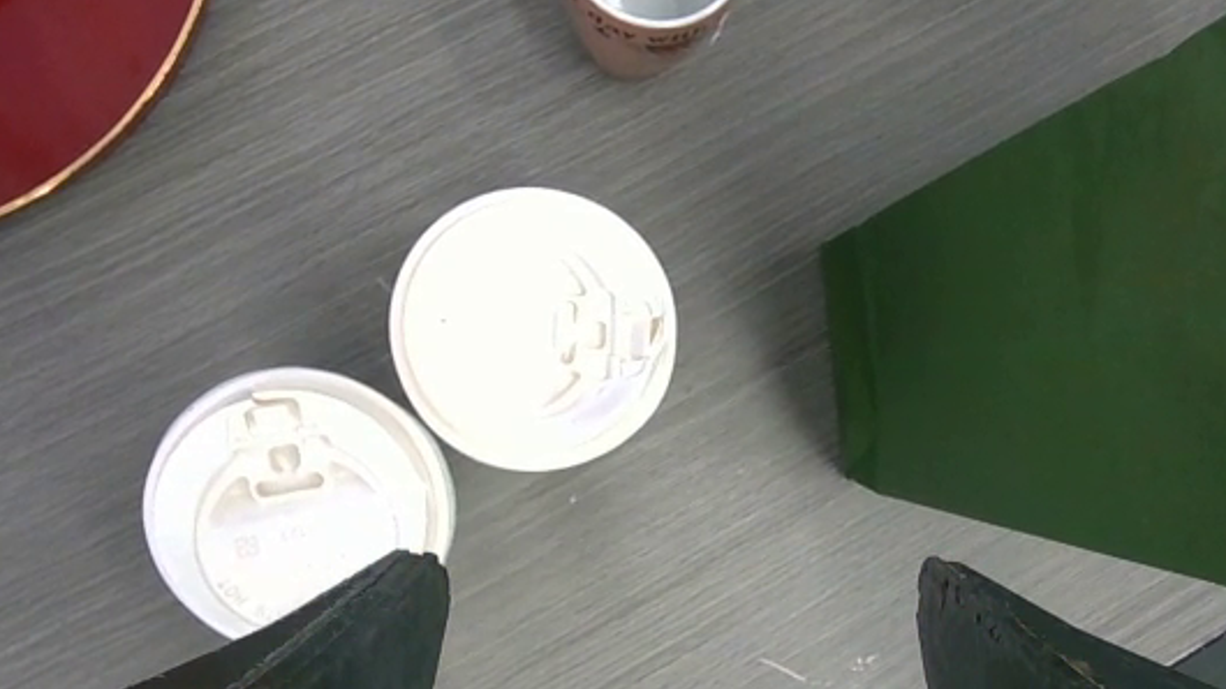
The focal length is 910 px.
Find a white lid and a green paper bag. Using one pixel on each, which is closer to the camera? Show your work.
White lid: at (292, 477), depth ≈ 27.1 cm
Green paper bag: at (1141, 338), depth ≈ 20.2 cm
Compare the depths: 20.2 < 27.1
Answer: green paper bag
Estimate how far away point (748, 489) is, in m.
0.413
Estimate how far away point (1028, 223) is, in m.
0.241
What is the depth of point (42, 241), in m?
0.359
